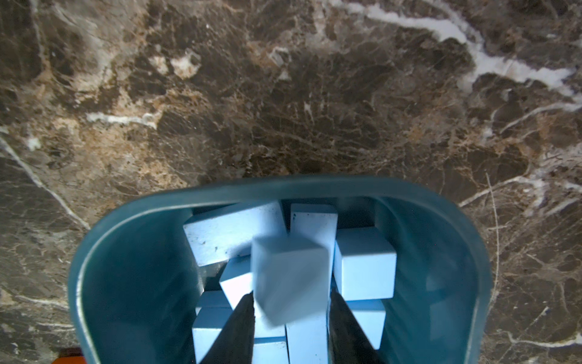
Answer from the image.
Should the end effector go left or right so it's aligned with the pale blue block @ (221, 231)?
left
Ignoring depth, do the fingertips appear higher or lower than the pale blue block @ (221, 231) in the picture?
lower
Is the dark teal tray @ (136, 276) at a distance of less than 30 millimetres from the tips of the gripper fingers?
no
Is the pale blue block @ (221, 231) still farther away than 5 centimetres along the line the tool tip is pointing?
no
